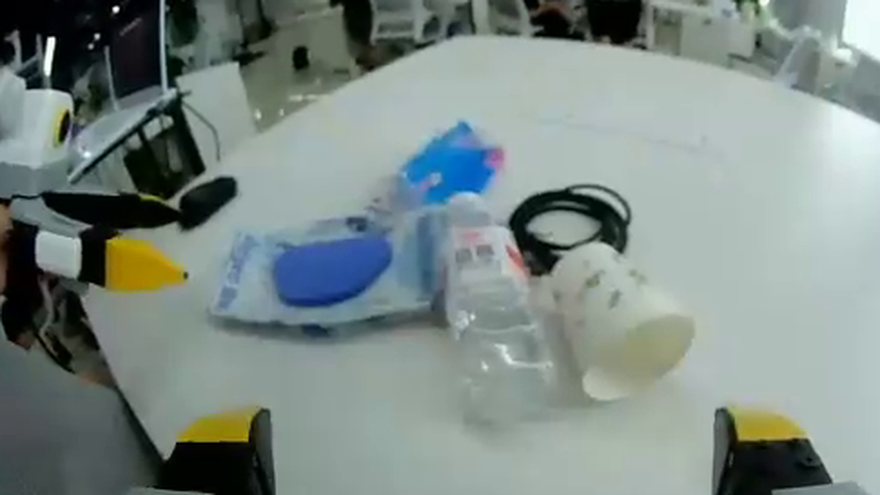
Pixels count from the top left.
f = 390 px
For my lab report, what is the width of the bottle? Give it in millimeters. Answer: My estimate is 48 millimeters.
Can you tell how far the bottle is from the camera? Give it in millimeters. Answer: The bottle sits about 195 millimeters away.
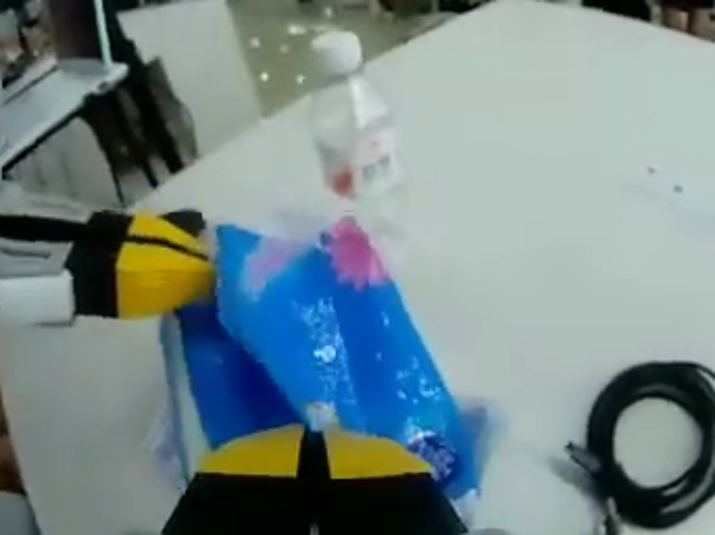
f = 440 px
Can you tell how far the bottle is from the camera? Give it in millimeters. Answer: The bottle sits about 289 millimeters away.
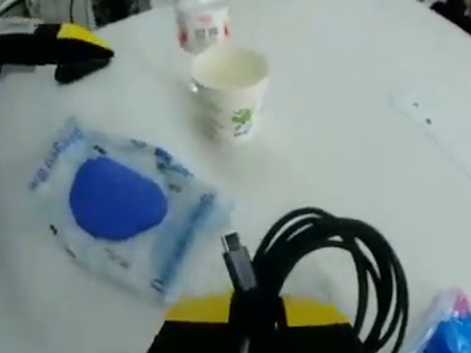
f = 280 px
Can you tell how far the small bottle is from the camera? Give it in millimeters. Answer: The small bottle sits about 240 millimeters away.
